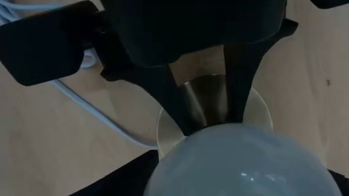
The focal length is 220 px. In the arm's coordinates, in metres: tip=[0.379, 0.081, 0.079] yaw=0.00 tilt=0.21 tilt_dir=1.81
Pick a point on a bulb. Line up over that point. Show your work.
Bulb: pixel (244, 181)
Spot straight below the gripper: (216, 156)
Gap right in the image ~ 0.007 m
Gap up in the image ~ 0.008 m (as if seen from straight overhead; perspective puts the point's pixel below the landing spot)
Image right, in the arm's axes = (cos(yaw), sin(yaw)) = (cos(0.00), sin(0.00)) = (1.000, 0.000)
Image up, in the arm's axes = (-sin(yaw), cos(yaw)) = (0.000, 1.000)
Move = gap right * image right + gap up * image up = 0.007 * (1.000, 0.000) + 0.008 * (0.000, 1.000) = (0.007, 0.008) m
New position = tip + move = (0.379, 0.081) + (0.007, 0.008) = (0.386, 0.089) m
Distance to move = sqrt(0.007**2 + 0.008**2) = 0.011 m
Lined up before moving (within 0.02 m)? 0.011 < 0.02, so yes
